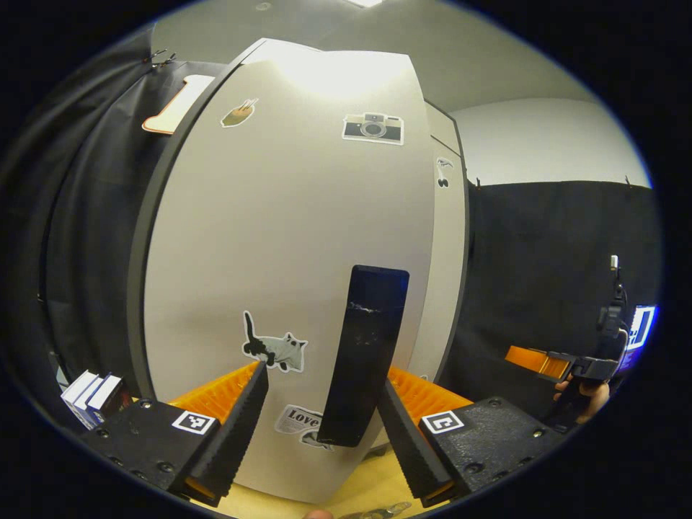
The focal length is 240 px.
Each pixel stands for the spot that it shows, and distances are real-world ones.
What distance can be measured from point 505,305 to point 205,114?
96.9 centimetres

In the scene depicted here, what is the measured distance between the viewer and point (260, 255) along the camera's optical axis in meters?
0.150

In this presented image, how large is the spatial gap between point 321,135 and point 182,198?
0.134 m

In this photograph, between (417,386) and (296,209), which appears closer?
(417,386)

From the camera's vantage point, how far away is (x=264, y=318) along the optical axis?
145 millimetres

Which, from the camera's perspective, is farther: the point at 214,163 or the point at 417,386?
the point at 214,163

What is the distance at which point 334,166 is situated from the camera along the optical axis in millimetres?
153

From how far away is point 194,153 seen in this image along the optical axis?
163 millimetres

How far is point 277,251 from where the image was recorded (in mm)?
149

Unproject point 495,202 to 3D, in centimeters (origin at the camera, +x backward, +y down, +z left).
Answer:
(-72.2, -24.2, -57.8)

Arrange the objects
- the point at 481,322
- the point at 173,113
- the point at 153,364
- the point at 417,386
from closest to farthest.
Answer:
the point at 417,386, the point at 153,364, the point at 173,113, the point at 481,322

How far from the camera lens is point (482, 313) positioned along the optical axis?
30.44 inches

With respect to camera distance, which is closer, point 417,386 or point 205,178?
point 417,386

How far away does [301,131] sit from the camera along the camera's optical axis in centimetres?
15.9

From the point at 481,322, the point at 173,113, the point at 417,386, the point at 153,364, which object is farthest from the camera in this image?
the point at 481,322

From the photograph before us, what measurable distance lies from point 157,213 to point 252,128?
126 millimetres

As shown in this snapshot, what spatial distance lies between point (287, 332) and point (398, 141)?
7.01 inches

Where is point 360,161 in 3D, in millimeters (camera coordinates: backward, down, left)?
(-153, -81, -12)

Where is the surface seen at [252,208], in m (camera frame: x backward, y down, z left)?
(-0.153, -0.042, 0.067)

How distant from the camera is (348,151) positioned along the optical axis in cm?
15.4

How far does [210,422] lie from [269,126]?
231mm

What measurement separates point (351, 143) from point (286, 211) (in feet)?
0.257

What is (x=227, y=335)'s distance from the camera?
145 millimetres
